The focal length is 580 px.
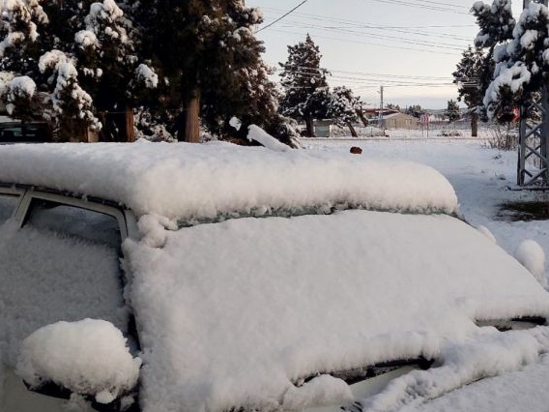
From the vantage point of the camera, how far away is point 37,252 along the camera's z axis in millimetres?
2169

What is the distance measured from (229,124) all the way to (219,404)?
2204 centimetres

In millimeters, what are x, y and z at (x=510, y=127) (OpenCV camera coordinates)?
(15085, -5030, 37106)

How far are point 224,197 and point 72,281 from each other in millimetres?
582

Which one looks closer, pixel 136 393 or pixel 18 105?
pixel 136 393

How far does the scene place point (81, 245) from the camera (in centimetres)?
205

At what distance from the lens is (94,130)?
17.8m

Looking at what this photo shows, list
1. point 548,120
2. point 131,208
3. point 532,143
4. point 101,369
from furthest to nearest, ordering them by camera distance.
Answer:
point 532,143
point 548,120
point 131,208
point 101,369

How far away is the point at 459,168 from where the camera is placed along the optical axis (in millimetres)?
22369

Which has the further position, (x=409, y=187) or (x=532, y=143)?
(x=532, y=143)

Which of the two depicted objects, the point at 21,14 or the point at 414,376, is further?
the point at 21,14

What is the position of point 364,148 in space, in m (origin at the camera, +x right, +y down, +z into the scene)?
(4.91, -3.13, 31.67)

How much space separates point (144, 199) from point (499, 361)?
1.25 meters

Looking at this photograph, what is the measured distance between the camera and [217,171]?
206 cm

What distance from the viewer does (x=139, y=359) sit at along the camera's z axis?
1597mm

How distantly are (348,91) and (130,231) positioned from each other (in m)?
51.8

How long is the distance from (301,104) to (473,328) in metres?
51.3

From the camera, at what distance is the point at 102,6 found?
1716 cm

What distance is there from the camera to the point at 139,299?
1.73 metres

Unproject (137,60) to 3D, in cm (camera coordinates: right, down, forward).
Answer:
(-422, -449, 1806)

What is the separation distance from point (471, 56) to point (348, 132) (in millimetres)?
16096

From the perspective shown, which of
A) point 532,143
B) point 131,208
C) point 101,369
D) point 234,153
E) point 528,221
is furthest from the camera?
point 532,143

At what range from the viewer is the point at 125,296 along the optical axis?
1.81 m
